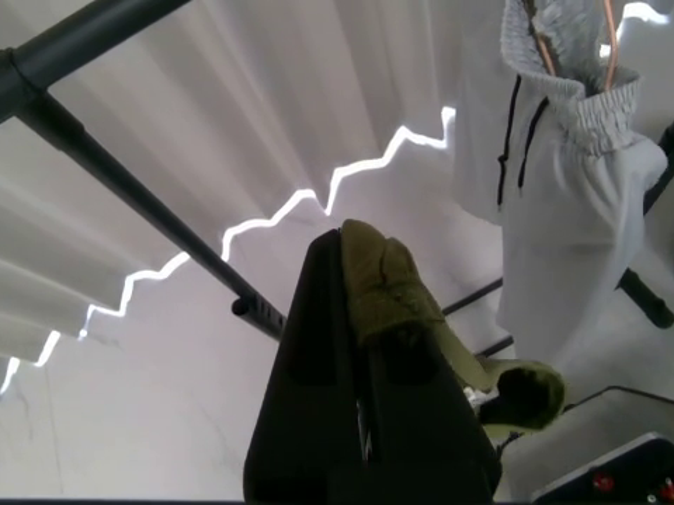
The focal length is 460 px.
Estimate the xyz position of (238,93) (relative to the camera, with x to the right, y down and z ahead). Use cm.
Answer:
(-23.7, -38.1, 106.7)

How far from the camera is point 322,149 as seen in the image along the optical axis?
1.38m

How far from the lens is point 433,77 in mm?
1359

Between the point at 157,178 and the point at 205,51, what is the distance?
1.242ft

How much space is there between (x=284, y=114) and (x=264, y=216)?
0.43 meters

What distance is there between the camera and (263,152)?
4.178ft

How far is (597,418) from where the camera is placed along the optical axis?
0.82m

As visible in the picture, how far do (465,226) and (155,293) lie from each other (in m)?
1.04

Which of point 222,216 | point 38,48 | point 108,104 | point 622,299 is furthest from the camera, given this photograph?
point 222,216

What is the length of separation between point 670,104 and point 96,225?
1.69 metres

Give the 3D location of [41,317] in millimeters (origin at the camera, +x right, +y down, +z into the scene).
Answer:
(-935, 207, 1358)

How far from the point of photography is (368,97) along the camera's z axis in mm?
1293

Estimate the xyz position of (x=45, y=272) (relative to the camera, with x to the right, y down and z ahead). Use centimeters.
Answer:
(-83.1, 5.8, 122.6)

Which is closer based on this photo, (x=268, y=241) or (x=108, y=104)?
(x=108, y=104)

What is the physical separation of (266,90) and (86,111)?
408 mm

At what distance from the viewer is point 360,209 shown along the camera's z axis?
4.816 feet

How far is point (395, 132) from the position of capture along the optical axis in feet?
4.89

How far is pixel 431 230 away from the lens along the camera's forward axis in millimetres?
1381

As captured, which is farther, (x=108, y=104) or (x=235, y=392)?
(x=235, y=392)

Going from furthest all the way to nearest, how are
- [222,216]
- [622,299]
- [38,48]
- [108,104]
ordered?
[222,216]
[622,299]
[108,104]
[38,48]

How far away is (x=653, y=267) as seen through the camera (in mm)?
1208

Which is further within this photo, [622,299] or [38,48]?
[622,299]

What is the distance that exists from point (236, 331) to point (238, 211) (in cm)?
38.0
